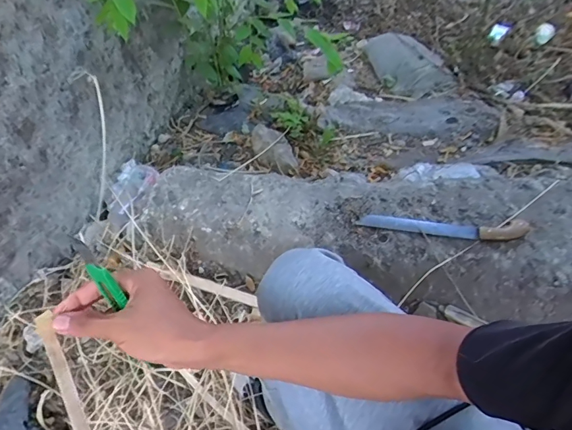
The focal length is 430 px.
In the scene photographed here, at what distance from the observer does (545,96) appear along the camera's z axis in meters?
1.543

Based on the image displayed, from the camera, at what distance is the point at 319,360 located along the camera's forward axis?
401mm

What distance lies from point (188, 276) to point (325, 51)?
78.8 cm

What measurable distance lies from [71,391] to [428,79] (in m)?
1.473

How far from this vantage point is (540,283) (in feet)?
2.641

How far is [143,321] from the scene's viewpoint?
383 millimetres

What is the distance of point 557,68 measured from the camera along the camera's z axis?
1619 millimetres

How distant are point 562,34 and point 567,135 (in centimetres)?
98.4

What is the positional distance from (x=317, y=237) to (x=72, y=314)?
0.566 metres

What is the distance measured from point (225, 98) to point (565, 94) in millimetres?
1233

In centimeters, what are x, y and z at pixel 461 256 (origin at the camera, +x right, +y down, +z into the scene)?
(34.1, 8.0, 83.4)

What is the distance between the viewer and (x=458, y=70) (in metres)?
1.599

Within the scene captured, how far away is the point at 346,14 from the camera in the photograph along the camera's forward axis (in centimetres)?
230.5

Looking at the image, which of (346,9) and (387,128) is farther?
(346,9)

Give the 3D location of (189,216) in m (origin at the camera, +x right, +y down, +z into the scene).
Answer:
(-0.209, 0.004, 0.929)

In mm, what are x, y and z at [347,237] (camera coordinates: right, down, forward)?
(126, 45, 882)

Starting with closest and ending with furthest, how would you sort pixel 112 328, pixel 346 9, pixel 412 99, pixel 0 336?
pixel 112 328 < pixel 0 336 < pixel 412 99 < pixel 346 9

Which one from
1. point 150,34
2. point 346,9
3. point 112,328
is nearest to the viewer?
point 112,328

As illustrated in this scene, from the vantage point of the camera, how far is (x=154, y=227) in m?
0.937

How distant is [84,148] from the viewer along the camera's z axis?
1.019 meters

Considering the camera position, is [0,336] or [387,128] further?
[387,128]

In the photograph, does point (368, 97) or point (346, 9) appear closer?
point (368, 97)

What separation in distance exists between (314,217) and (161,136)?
69.6 centimetres
